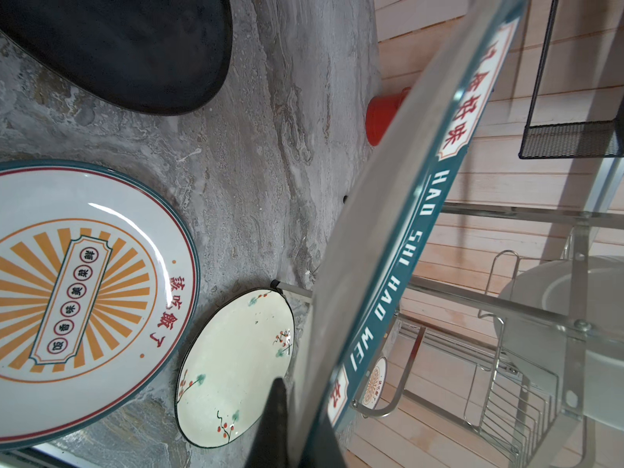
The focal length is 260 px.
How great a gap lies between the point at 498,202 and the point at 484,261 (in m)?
0.178

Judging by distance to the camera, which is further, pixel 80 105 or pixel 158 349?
pixel 158 349

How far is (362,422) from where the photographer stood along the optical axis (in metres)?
0.877

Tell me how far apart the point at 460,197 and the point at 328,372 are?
28.07 inches

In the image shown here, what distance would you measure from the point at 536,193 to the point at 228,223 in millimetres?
636

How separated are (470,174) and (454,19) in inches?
11.25

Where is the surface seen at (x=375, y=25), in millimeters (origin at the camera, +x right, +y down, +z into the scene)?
(119, -371, 523)

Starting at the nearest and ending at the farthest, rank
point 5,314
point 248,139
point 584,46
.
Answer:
point 5,314
point 248,139
point 584,46

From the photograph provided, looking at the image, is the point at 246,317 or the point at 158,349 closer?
the point at 158,349

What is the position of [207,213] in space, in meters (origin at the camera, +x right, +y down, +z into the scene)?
(-0.120, -0.021, 0.289)

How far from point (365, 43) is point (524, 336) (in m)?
0.497

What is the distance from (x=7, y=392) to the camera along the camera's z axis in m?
0.171

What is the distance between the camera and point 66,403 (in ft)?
0.647

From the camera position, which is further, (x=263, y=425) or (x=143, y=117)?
(x=143, y=117)

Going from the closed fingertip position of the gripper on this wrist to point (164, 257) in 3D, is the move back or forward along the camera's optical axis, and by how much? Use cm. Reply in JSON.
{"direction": "forward", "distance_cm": 15.6}

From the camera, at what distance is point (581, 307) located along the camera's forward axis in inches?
10.59

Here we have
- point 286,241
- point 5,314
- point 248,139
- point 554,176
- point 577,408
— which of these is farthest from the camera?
point 554,176

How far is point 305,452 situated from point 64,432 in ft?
0.831

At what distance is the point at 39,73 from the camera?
0.171 m

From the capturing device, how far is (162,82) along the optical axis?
0.225m

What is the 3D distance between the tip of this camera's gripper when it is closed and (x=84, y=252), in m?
0.211

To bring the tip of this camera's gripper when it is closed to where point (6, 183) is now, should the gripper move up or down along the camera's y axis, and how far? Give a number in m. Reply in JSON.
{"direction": "up", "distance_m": 0.084}

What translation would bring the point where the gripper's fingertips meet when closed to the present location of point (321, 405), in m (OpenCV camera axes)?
(0.010, -0.013, -0.026)

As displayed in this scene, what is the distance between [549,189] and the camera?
0.573 meters

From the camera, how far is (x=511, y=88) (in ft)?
1.672

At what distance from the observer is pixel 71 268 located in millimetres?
194

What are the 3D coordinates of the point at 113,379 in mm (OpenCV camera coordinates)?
(-183, 125, 224)
